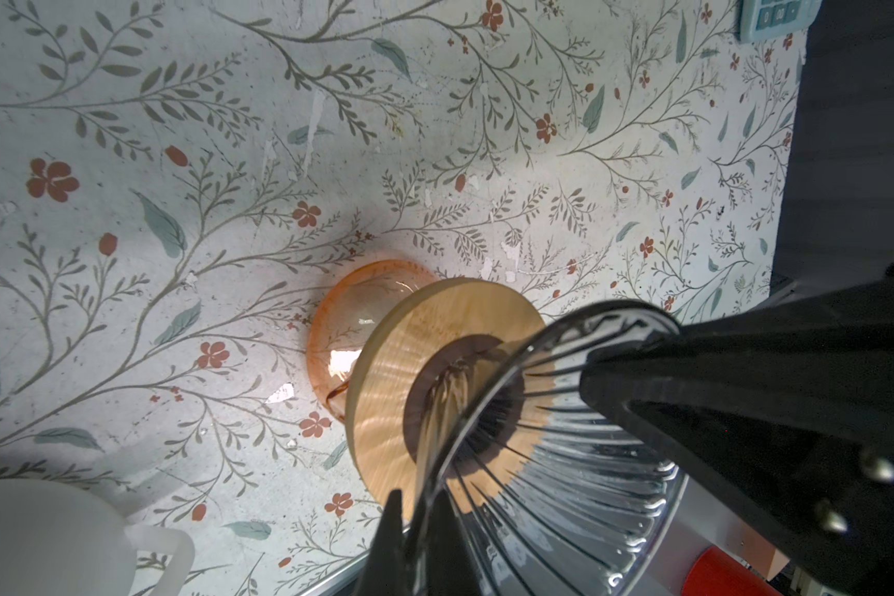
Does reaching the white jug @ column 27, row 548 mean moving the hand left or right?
left
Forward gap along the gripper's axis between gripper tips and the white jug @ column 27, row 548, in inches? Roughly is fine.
1
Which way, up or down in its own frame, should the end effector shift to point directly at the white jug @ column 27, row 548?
down
